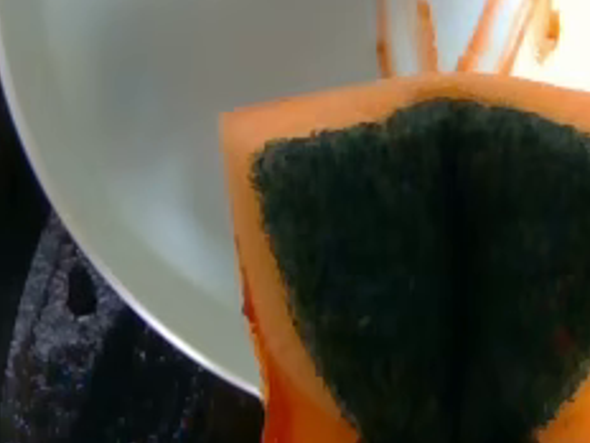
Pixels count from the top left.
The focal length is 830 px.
Query: What's the depth of the point at 588,276 in this frame? Round it. Don't use digits.
Result: eight centimetres
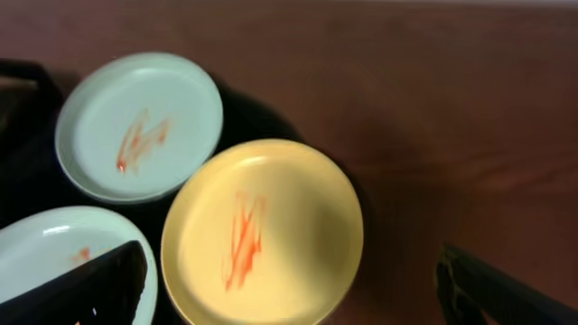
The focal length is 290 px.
Query: What's the depth of the point at 188,147 in this frame? Round it. Don't use digits.
Result: thirty-two centimetres
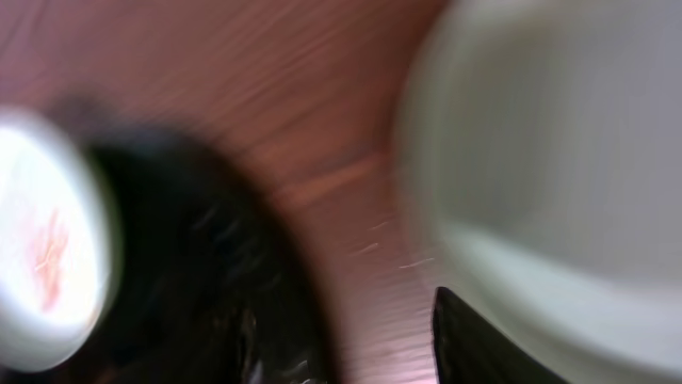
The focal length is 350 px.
Query: What's the depth of the point at 558,214 in this frame? Round it. Don't use digits.
Result: fourteen centimetres
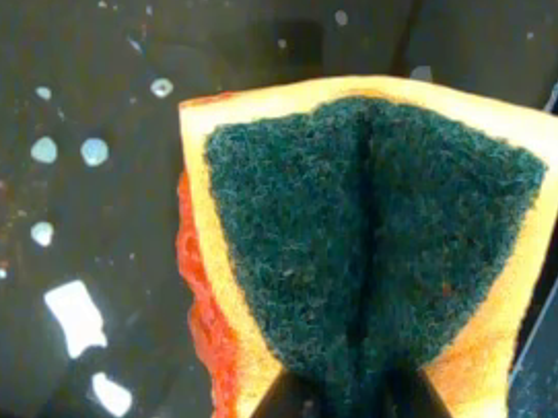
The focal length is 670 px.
Query: What's the depth of the point at 346,328 in this frame? Round it. Don't use digits.
Result: nine centimetres
